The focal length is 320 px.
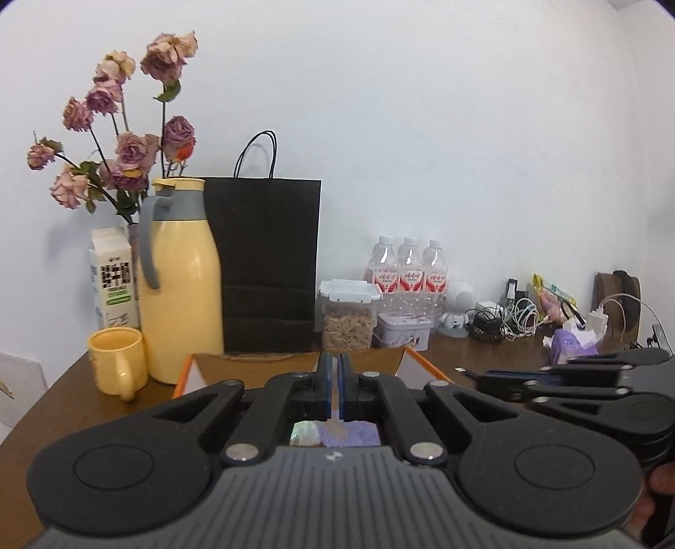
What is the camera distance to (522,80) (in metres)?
0.687

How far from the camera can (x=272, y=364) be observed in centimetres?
43.1

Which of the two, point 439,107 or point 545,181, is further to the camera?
point 545,181

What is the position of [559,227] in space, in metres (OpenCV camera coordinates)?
(0.719, -0.175, 0.818)

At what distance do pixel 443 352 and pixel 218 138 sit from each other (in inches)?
26.41

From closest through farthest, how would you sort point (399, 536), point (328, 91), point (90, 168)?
1. point (399, 536)
2. point (90, 168)
3. point (328, 91)

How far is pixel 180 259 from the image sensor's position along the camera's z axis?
1.334 feet

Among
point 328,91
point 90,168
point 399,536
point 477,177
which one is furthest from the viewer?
point 477,177

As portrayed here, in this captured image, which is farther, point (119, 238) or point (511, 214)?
point (511, 214)

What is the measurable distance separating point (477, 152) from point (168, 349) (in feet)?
2.668

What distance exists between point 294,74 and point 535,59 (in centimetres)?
79.6

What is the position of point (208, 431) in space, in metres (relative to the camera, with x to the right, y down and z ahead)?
(-0.031, 0.037, 0.067)

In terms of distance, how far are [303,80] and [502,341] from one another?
78.0cm

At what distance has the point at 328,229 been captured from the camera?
0.690m

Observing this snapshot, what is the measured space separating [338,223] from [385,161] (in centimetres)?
18.1

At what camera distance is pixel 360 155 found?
664 mm

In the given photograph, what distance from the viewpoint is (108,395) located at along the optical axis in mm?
361

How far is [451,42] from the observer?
0.628 meters

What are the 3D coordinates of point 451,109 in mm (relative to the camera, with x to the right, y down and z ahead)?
(293, -437, 675)

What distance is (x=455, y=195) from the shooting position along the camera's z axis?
729 millimetres

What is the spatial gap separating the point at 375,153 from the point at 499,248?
430 millimetres

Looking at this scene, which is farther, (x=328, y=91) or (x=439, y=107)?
(x=439, y=107)

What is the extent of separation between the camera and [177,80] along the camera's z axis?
13.43 inches
